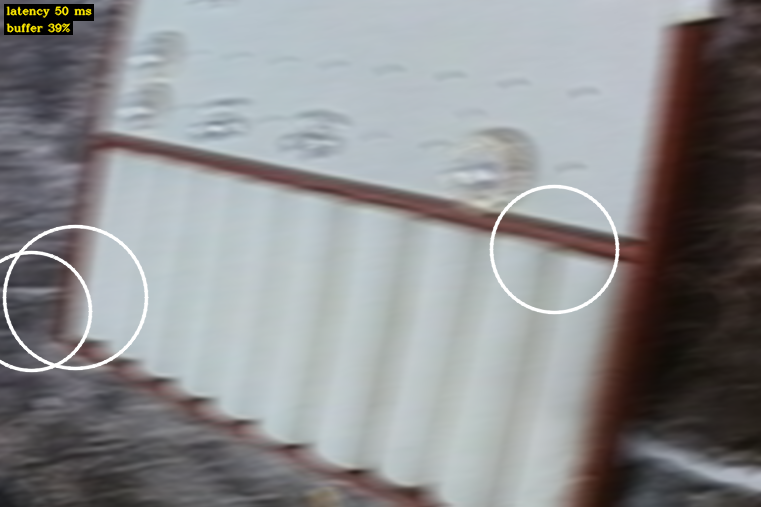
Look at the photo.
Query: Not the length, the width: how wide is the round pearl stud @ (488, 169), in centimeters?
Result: 1.6cm
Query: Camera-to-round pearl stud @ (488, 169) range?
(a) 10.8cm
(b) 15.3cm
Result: b
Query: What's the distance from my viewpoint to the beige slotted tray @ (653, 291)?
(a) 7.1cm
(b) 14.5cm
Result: b
